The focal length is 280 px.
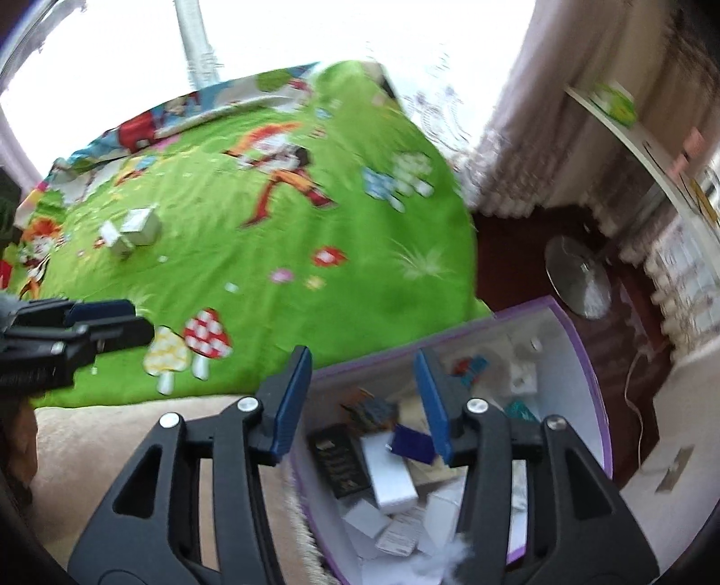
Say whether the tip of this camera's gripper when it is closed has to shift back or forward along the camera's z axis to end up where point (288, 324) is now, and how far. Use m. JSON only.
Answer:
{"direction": "forward", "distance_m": 0.116}

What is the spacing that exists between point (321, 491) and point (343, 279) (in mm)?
222

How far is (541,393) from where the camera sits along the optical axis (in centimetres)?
29.2

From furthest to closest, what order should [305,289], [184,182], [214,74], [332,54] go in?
[332,54], [214,74], [184,182], [305,289]

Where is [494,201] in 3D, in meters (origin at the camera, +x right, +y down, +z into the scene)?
(0.494, -0.301, 0.940)

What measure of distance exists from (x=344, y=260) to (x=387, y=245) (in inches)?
1.83

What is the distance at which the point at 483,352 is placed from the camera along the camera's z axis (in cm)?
29.7

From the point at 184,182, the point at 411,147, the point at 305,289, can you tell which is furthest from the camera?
the point at 184,182

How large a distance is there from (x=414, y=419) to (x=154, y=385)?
0.889 ft

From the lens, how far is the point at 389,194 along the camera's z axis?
1.019 feet

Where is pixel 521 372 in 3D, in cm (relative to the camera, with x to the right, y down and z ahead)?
(19.3, 11.2, 28.8)

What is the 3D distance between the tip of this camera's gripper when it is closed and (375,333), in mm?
115

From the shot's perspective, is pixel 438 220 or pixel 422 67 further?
pixel 422 67

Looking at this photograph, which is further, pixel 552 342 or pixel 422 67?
pixel 422 67

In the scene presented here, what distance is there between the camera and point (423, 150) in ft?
0.943

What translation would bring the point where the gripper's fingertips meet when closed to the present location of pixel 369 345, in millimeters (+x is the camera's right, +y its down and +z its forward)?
(3, 20, 108)

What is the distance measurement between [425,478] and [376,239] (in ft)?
0.842

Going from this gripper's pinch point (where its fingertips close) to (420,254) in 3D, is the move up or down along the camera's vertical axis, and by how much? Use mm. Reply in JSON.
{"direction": "up", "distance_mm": 64}

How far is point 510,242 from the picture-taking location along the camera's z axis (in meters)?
1.055

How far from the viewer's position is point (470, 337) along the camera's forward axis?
0.262 m

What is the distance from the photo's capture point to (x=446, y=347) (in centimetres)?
26.1

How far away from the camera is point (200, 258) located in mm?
283

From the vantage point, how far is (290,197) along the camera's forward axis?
329mm

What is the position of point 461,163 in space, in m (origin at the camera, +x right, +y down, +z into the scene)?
(0.395, -0.478, 1.008)

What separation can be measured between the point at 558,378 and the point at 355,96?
0.468 meters

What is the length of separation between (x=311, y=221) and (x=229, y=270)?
107 millimetres

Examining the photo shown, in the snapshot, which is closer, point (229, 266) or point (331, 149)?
point (229, 266)
